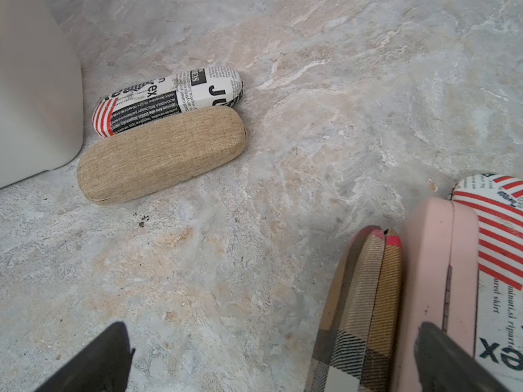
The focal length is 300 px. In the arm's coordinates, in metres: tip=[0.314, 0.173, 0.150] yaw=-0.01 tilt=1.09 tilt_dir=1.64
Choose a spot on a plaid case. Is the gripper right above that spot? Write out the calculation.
Plaid case: pixel (359, 321)
Spot straight below the gripper: (297, 368)
Error right in the image ≈ 0.039 m
Error up in the image ≈ 0.016 m
Image right, in the arm's axes = (cos(yaw), sin(yaw)) = (cos(-0.01), sin(-0.01)) = (1.000, -0.010)
Image up, in the arm's axes = (-sin(yaw), cos(yaw)) = (0.010, 1.000)
Move = error right × image right + error up × image up = 0.039 × (1.000, -0.010) + 0.016 × (0.010, 1.000) = (0.039, 0.016) m
New position = tip + move = (0.314, 0.173) + (0.039, 0.016) = (0.353, 0.189) m
Distance to move = √(0.039² + 0.016²) = 0.042 m
Lined up (within 0.02 m)? 0.042 ≥ 0.02, so no
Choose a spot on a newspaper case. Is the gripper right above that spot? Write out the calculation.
Newspaper case: pixel (167, 99)
Spot straight below the gripper: (297, 368)
Error right in the image ≈ -0.120 m
Error up in the image ≈ 0.214 m
Image right, in the arm's axes = (cos(yaw), sin(yaw)) = (cos(-0.01), sin(-0.01)) = (1.000, -0.010)
Image up, in the arm's axes = (-sin(yaw), cos(yaw)) = (0.010, 1.000)
Move = error right × image right + error up × image up = -0.120 × (1.000, -0.010) + 0.214 × (0.010, 1.000) = (-0.118, 0.215) m
New position = tip + move = (0.314, 0.173) + (-0.118, 0.215) = (0.196, 0.388) m
Distance to move = √((-0.118)² + 0.215²) = 0.245 m
Lined up (within 0.02 m)? 0.245 ≥ 0.02, so no
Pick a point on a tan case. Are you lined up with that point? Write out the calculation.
Tan case: pixel (162, 154)
Spot straight below the gripper: (297, 368)
Error right in the image ≈ -0.113 m
Error up in the image ≈ 0.151 m
Image right, in the arm's axes = (cos(yaw), sin(yaw)) = (cos(-0.01), sin(-0.01)) = (1.000, -0.010)
Image up, in the arm's axes = (-sin(yaw), cos(yaw)) = (0.010, 1.000)
Move = error right × image right + error up × image up = -0.113 × (1.000, -0.010) + 0.151 × (0.010, 1.000) = (-0.111, 0.152) m
New position = tip + move = (0.314, 0.173) + (-0.111, 0.152) = (0.203, 0.325) m
Distance to move = √((-0.111)² + 0.152²) = 0.188 m
Lined up (within 0.02 m)? 0.188 ≥ 0.02, so no
